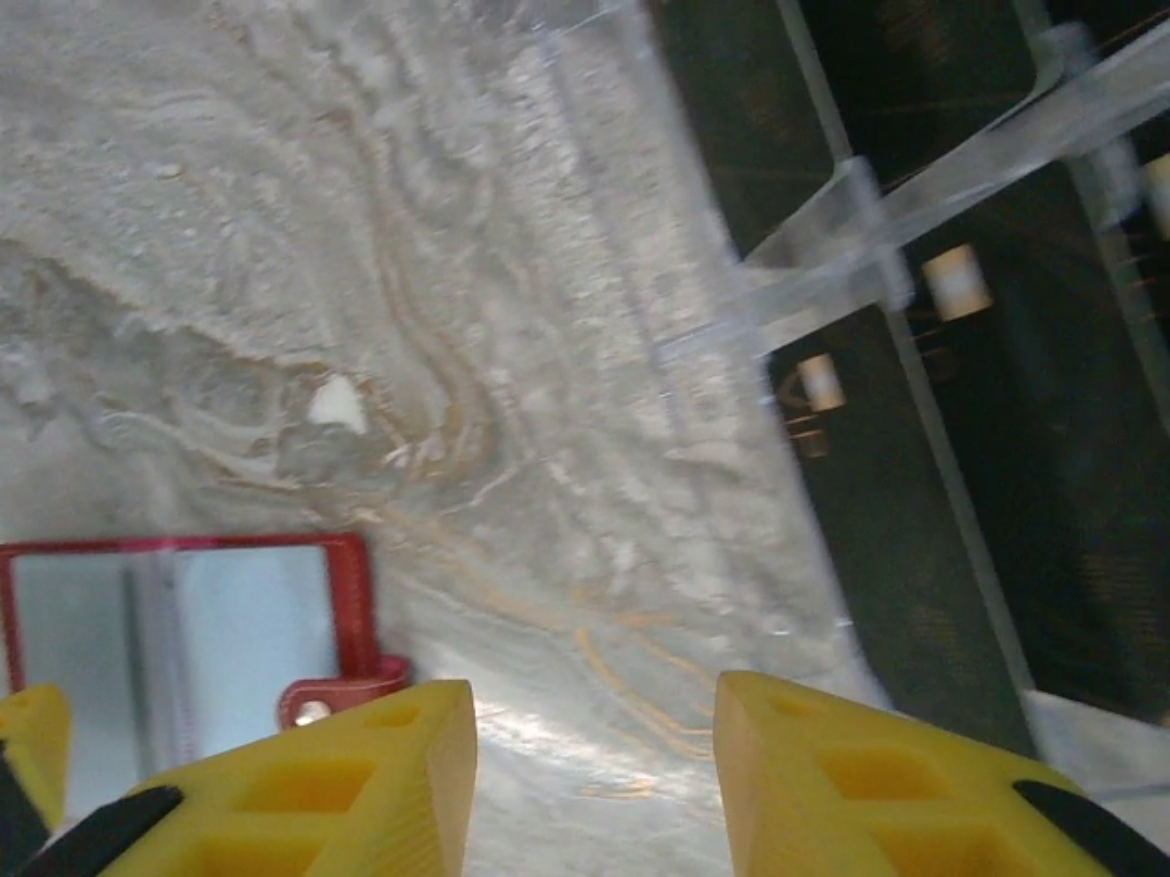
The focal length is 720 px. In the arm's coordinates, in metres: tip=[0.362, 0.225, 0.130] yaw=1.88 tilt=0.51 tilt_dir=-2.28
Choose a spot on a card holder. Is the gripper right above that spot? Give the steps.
Card holder: at (189, 647)
Where the gripper would land: (706, 558)
Error right in the picture ≈ -0.182 m
Error up in the picture ≈ -0.038 m
Picture right, in the arm's axes = (cos(yaw), sin(yaw)) = (cos(1.88), sin(1.88)) = (-0.304, 0.953)
Picture up, in the arm's axes = (-sin(yaw), cos(yaw)) = (-0.953, -0.304)
Move = error right · picture right + error up · picture up = -0.182 · (-0.304, 0.953) + (-0.038) · (-0.953, -0.304) = (0.092, -0.162) m
New position = tip + move = (0.362, 0.225) + (0.092, -0.162) = (0.454, 0.063) m
Length of the move = √(0.092² + (-0.162)²) = 0.186 m
Lined up (within 0.02 m)? 0.186 ≥ 0.02, so no
